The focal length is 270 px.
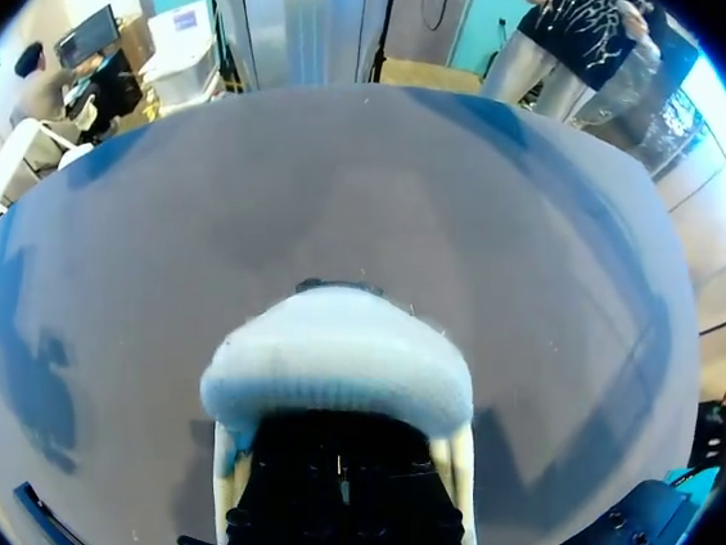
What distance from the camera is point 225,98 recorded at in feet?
0.688

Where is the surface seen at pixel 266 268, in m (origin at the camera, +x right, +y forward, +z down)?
(-0.057, 0.154, -0.003)

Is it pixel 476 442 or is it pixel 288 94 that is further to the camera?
pixel 288 94

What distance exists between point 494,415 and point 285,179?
210 mm

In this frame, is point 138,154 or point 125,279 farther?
point 138,154

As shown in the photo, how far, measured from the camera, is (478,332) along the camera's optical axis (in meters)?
0.156

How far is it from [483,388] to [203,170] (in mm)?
251

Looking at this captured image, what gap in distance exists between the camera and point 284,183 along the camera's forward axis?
0.177 m

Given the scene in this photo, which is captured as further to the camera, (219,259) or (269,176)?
(269,176)

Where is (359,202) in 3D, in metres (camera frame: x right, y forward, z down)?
(-0.002, 0.177, -0.047)

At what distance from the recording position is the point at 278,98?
213 millimetres

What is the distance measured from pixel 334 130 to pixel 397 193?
0.259ft

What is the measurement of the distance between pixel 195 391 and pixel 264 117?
0.221m

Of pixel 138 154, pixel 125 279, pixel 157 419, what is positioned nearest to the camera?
pixel 157 419

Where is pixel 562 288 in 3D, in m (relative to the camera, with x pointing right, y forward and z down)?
(0.162, 0.177, 0.011)

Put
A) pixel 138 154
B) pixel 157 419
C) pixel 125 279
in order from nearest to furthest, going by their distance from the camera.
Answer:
pixel 157 419, pixel 125 279, pixel 138 154

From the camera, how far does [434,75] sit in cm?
159.7

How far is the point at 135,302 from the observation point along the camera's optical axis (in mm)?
134

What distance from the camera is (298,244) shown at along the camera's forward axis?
6.37 inches

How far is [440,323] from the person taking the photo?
15.5cm

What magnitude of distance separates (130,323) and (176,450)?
88mm

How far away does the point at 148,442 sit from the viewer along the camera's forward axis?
104mm

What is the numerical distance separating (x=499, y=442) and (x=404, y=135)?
24.1 centimetres
